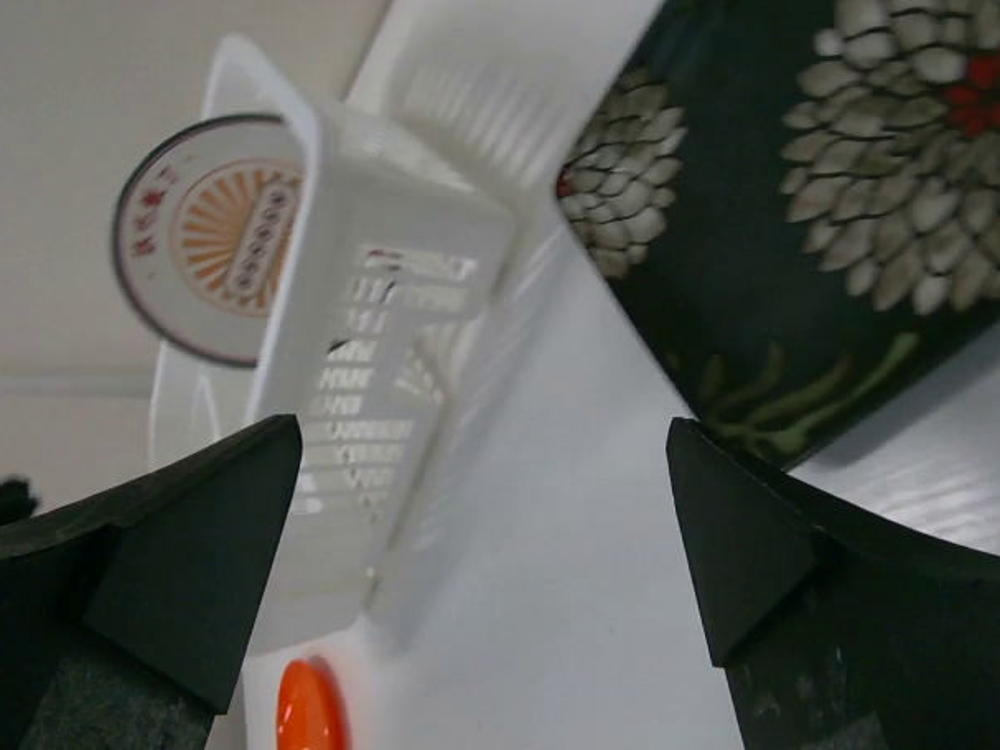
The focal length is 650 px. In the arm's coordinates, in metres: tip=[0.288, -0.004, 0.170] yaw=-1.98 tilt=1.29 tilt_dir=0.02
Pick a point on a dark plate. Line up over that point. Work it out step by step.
Dark plate: pixel (789, 188)
Where the gripper would land: (805, 447)
Error right in the image ≈ -0.001 m
Error up in the image ≈ 0.099 m
Image right, in the arm's axes = (cos(yaw), sin(yaw)) = (cos(-1.98), sin(-1.98)) = (-0.398, -0.917)
Image up, in the arm's axes = (-sin(yaw), cos(yaw)) = (0.917, -0.398)
Move = error right × image right + error up × image up = -0.001 × (-0.398, -0.917) + 0.099 × (0.917, -0.398) = (0.091, -0.038) m
Target = tip + move = (0.288, -0.004) + (0.091, -0.038) = (0.379, -0.042) m
Length of the move = √(0.091² + (-0.038)²) = 0.099 m
Lined up already (within 0.02 m)? 0.099 ≥ 0.02, so no
